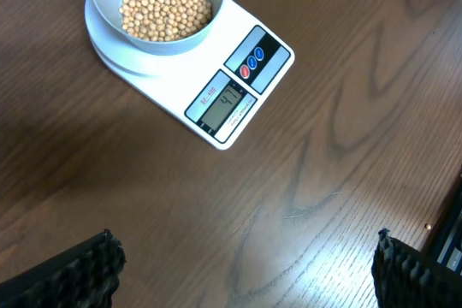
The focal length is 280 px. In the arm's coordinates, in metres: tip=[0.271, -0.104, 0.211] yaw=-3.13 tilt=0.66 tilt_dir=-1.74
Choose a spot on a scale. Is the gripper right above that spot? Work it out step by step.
Scale: at (210, 84)
Spot straight below the gripper: (221, 221)
Error right in the image ~ -0.017 m
Error up in the image ~ 0.150 m
Image right, in the arm's axes = (cos(yaw), sin(yaw)) = (cos(-3.13), sin(-3.13)) = (-1.000, -0.012)
Image up, in the arm's axes = (-sin(yaw), cos(yaw)) = (0.012, -1.000)
Move = error right * image right + error up * image up = -0.017 * (-1.000, -0.012) + 0.150 * (0.012, -1.000) = (0.019, -0.150) m
Goal = tip + move = (0.271, -0.104) + (0.019, -0.150) = (0.290, -0.254) m
Length of the move = sqrt(0.019**2 + (-0.150)**2) = 0.151 m
Lined up (within 0.02 m)? 0.151 >= 0.02, so no
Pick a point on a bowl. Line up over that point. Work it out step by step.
Bowl: at (161, 48)
Spot straight below the gripper: (221, 221)
Error right in the image ~ -0.063 m
Error up in the image ~ 0.161 m
Image right, in the arm's axes = (cos(yaw), sin(yaw)) = (cos(-3.13), sin(-3.13)) = (-1.000, -0.012)
Image up, in the arm's axes = (-sin(yaw), cos(yaw)) = (0.012, -1.000)
Move = error right * image right + error up * image up = -0.063 * (-1.000, -0.012) + 0.161 * (0.012, -1.000) = (0.065, -0.160) m
Goal = tip + move = (0.271, -0.104) + (0.065, -0.160) = (0.336, -0.264) m
Length of the move = sqrt(0.065**2 + (-0.160)**2) = 0.173 m
Lined up before moving (within 0.02 m)? 0.173 >= 0.02, so no
